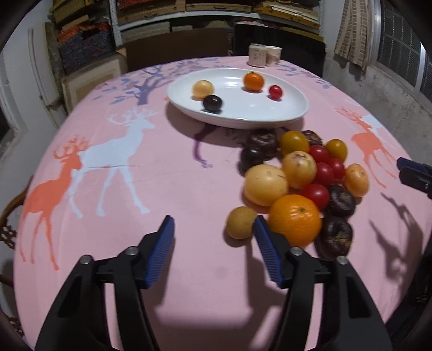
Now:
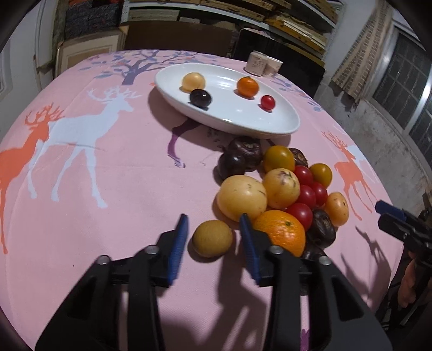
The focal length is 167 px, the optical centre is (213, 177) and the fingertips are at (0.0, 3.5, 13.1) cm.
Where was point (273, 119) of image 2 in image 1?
[283, 107]
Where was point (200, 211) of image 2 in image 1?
[230, 201]
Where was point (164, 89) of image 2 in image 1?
[176, 102]
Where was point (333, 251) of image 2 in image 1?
[360, 219]
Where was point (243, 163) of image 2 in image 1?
[261, 154]
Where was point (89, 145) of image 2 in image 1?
[122, 164]
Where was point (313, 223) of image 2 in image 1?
[331, 199]
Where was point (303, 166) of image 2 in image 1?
[318, 145]
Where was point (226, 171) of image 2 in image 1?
[249, 163]
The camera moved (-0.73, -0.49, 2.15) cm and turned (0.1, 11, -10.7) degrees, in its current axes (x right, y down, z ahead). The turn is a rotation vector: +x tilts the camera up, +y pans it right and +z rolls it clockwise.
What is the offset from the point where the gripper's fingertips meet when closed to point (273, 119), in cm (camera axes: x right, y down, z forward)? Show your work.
Match in image 1: (283, 107)
Lens distortion: too large to triangulate
Depth by eye ~ 27.3 cm
Right of the camera ~ 10.7 cm
Down from the camera ~ -10.5 cm
Offset = (right, down, depth) - fingertips = (10.7, -10.5, 27.3) - (0.0, 3.5, 13.1) = (10.7, -14.0, 14.2) cm
Between the fingers? no
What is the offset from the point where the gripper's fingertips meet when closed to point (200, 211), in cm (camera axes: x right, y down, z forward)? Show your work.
Match in image 1: (230, 201)
Lens distortion: small
Without the rotation = (230, 201) rotated by (-0.1, -11, 10.7) degrees = (193, 201)
Parallax in y = 201 - 211 = -10 px
Pixels from centre = 201 - 177 = 24 px
Depth = (focal length * move down - pixels from centre * move ahead) / parallax = (167 * (-0.49) - 24 * 2.15) / (-10) = (-81.83 - 51.6) / (-10) = -133.43 / (-10) = 13.3 cm
Right of the camera = (x - centre x) * depth / focal length = (200 - 213) * 13.3 / 167 = -1.0 cm
Down from the camera = (y - centre y) * depth / focal length = (211 - 177) * 13.3 / 167 = 2.7 cm
Offset = (right, down, depth) - fingertips = (-1.0, 2.7, 13.3) - (0.0, 3.5, 13.1) = (-1.0, -0.8, 0.2) cm
Between the fingers? yes
